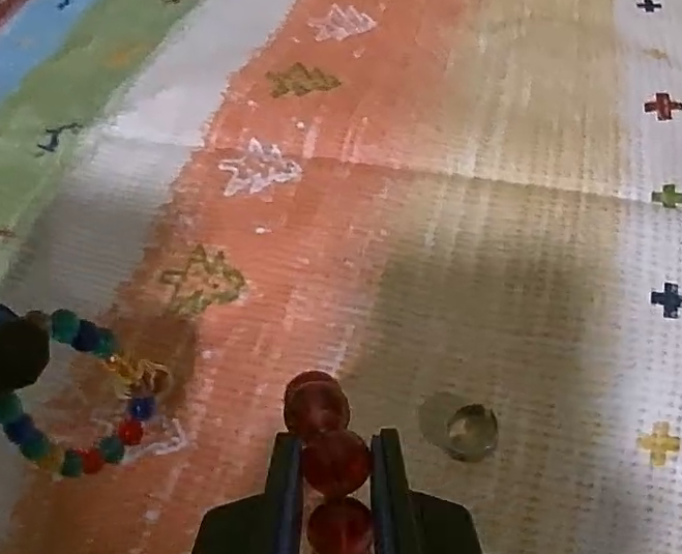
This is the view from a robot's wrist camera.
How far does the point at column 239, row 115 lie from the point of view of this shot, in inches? 13.0
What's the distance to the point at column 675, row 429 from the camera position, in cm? 19.4
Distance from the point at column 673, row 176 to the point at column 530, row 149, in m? 0.068
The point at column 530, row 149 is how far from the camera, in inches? 11.1
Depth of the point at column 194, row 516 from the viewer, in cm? 20.8
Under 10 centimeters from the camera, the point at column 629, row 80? No
